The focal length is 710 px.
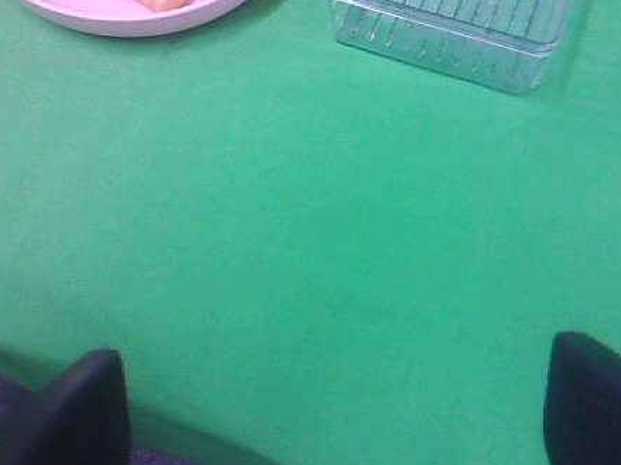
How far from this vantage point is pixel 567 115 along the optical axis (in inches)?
15.72

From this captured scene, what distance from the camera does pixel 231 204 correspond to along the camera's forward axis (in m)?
0.383

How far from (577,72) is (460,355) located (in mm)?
189

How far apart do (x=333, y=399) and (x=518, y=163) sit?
0.165 m

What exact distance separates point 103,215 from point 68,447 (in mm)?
298

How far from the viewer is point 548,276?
0.359m

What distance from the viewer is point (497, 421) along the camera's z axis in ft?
1.081

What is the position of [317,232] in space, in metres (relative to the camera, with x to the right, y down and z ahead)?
(0.004, 0.000, 0.374)

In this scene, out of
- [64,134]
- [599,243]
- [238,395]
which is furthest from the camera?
[64,134]

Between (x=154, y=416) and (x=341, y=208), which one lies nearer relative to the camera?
(x=154, y=416)

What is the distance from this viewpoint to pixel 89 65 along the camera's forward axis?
16.74 inches

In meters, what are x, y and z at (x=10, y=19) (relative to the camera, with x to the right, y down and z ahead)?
(-0.186, -0.133, 0.443)

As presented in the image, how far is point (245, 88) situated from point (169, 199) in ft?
0.273

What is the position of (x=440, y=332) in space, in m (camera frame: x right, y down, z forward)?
(0.064, 0.049, 0.348)

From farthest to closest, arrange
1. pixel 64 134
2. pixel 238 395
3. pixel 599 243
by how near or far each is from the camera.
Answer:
pixel 64 134 → pixel 599 243 → pixel 238 395

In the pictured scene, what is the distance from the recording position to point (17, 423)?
0.305 feet

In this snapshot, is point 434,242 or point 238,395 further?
point 434,242

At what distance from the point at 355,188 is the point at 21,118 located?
19.7 cm

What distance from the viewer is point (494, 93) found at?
0.408 metres

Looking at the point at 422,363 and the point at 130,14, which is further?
the point at 130,14

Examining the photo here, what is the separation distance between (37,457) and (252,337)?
10.38 inches

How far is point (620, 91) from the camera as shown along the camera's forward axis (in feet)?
1.329

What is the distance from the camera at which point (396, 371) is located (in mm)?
341
